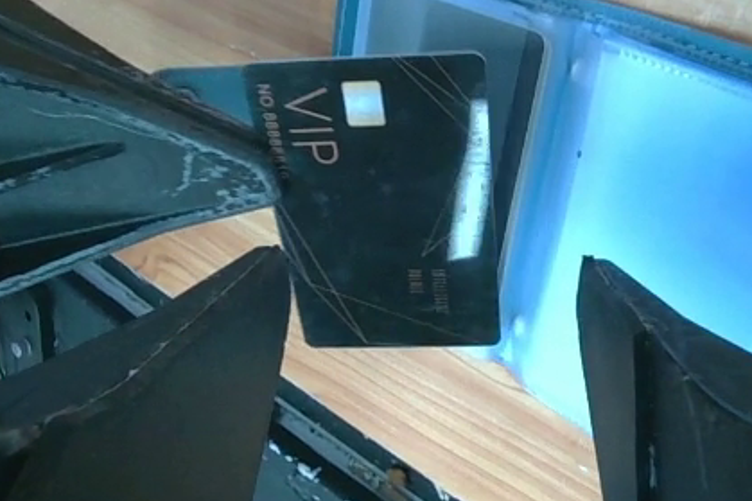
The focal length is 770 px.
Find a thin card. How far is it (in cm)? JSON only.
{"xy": [370, 121], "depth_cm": 17.0}
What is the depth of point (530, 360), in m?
0.197
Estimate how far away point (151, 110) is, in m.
0.167
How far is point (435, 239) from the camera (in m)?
0.184
